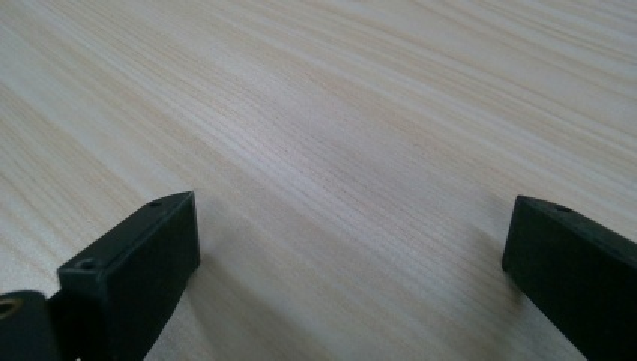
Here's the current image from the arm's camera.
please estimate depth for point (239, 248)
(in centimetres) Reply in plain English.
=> From where the picture was taken, point (239, 248) is about 10.2 centimetres away.
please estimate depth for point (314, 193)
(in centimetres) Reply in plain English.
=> From where the picture was taken, point (314, 193) is about 11.1 centimetres away.
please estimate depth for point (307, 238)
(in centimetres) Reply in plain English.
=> From where the picture was taken, point (307, 238) is about 10.4 centimetres away.
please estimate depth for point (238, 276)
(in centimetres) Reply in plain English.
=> From where the picture was taken, point (238, 276) is about 9.8 centimetres away.
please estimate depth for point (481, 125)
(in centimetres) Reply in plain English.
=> From where the picture was taken, point (481, 125) is about 12.3 centimetres away.
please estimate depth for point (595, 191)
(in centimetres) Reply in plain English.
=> From where the picture was taken, point (595, 191) is about 11.0 centimetres away.
